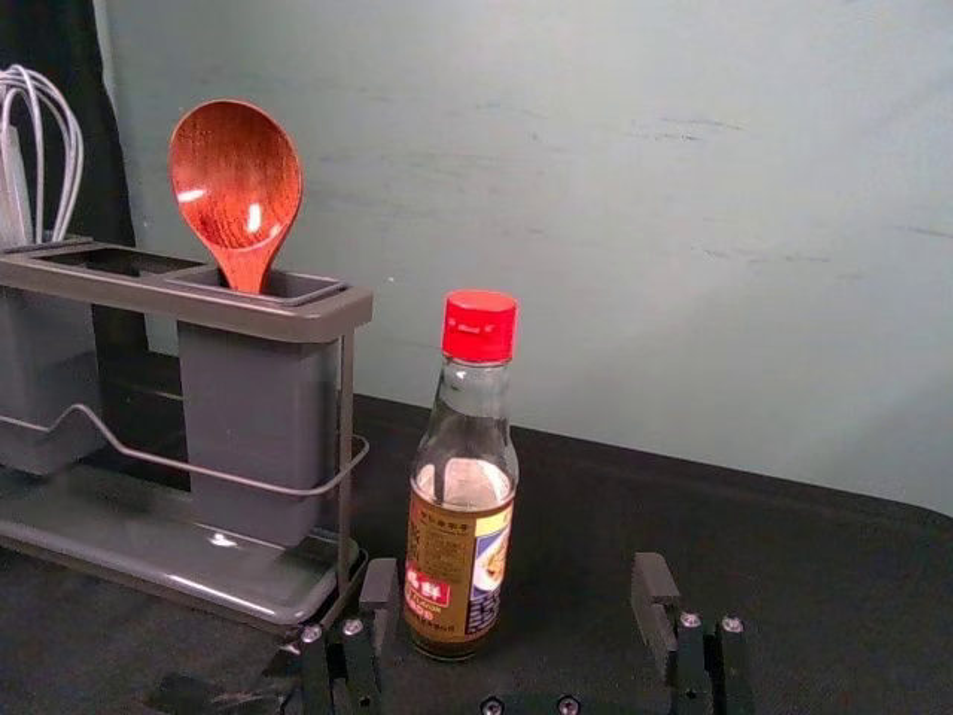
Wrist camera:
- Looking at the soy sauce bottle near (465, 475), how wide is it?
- The soy sauce bottle near (465, 475): about 45mm.
